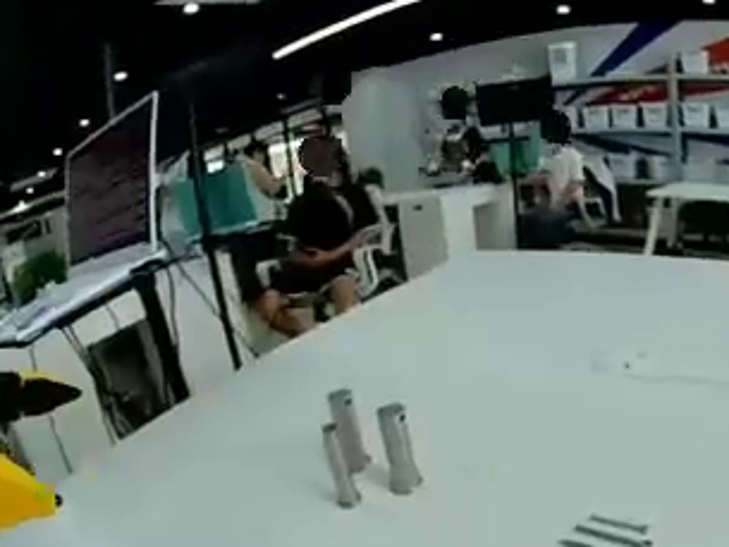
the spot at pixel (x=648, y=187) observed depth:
4.5 metres
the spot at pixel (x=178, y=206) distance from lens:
2.0 metres
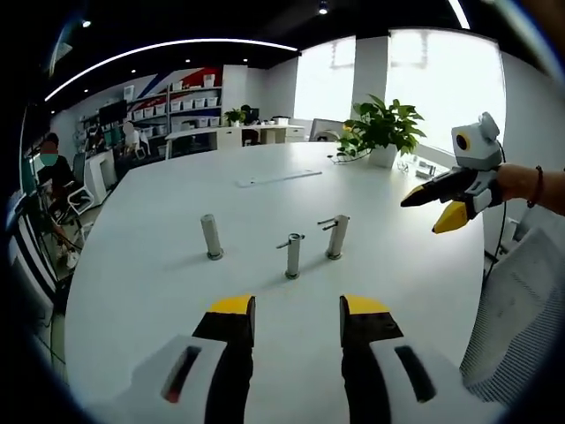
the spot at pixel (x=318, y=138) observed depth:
2.0 metres
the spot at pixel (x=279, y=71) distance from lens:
4.1 metres
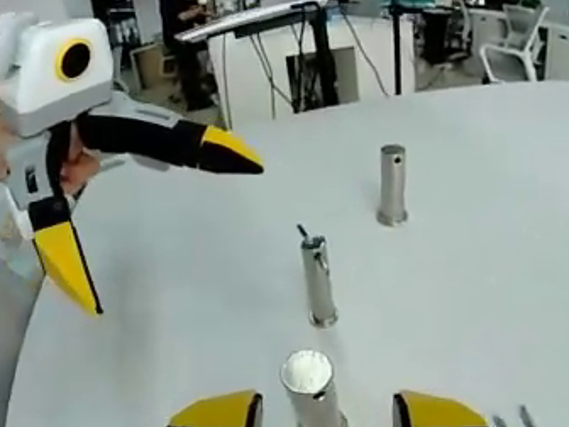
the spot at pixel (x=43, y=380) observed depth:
0.2 metres
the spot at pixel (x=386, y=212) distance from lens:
0.3 metres
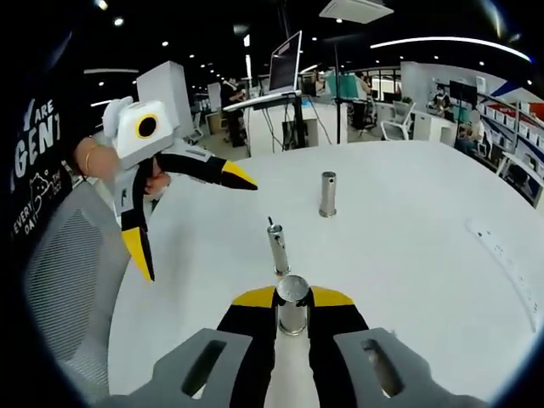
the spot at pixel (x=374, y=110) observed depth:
3.2 metres
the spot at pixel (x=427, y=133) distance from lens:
2.1 metres
